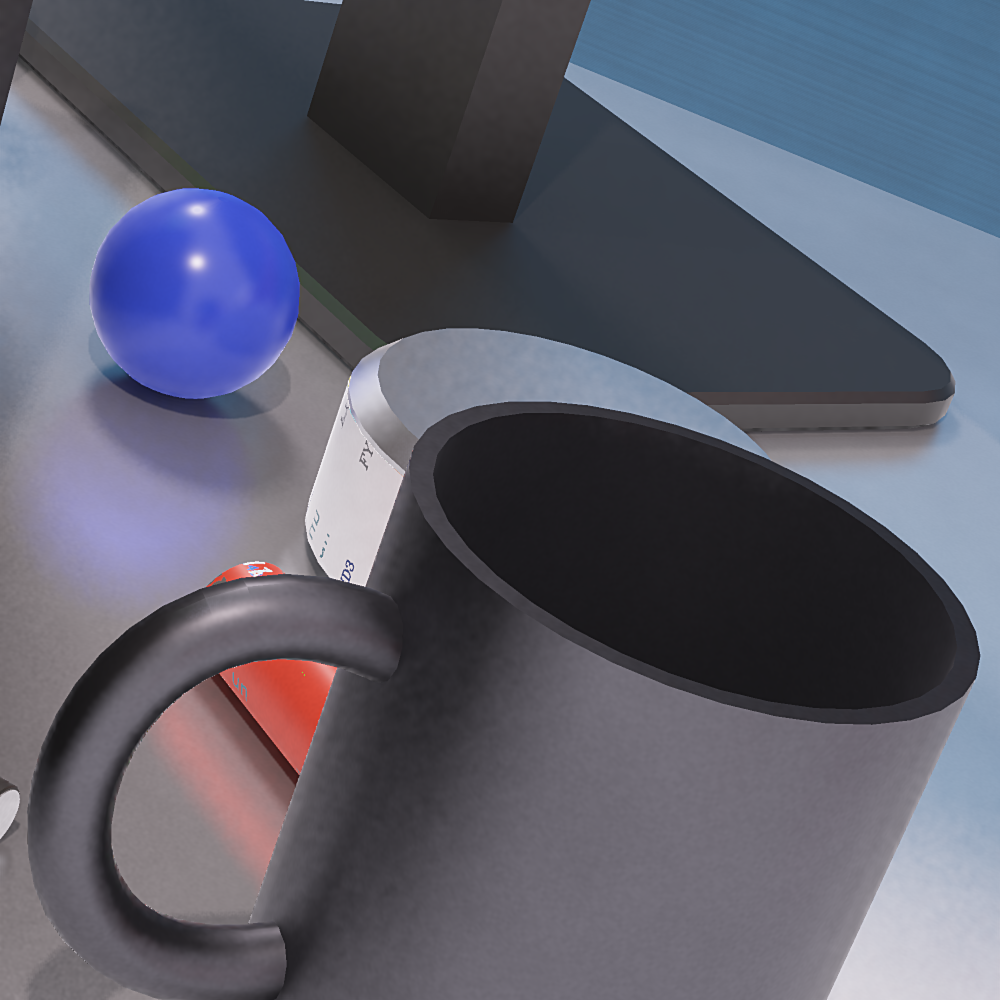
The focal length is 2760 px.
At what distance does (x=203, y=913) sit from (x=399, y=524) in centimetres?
8.7

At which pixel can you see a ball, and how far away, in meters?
[194,293], 0.506 meters

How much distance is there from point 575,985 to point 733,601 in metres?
0.072

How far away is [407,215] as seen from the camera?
63.0cm

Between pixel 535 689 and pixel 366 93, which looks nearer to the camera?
pixel 535 689

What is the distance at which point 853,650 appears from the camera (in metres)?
0.361

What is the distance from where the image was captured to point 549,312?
60.5cm

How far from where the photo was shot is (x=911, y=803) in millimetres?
328

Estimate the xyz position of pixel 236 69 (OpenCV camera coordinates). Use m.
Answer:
(-0.065, -0.106, 0.682)

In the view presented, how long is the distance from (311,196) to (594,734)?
334 millimetres

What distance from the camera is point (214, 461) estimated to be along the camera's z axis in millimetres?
512

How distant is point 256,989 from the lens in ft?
1.116

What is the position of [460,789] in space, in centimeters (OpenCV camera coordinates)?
(-0.5, 3.3, 31.5)

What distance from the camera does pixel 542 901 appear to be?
12.39 inches

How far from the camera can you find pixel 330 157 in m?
0.648

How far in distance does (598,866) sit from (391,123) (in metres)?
0.357

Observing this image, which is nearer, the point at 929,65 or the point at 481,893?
the point at 481,893
